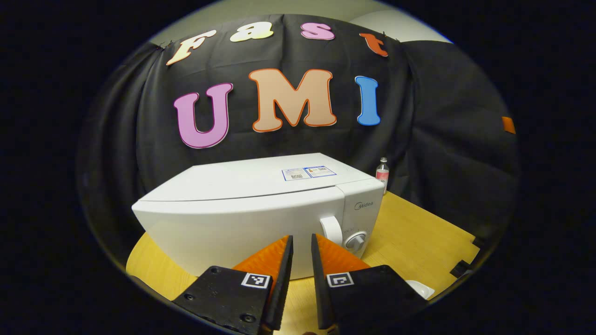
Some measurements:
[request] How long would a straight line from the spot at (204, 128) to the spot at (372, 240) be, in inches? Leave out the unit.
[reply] 28.7
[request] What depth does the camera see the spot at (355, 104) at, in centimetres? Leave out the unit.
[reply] 57.5
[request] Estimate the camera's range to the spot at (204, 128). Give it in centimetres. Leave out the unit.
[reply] 48.9
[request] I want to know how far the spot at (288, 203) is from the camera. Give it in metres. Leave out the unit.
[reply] 0.158
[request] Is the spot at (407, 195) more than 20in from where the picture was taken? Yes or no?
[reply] yes
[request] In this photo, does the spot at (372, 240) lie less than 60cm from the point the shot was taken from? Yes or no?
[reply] yes
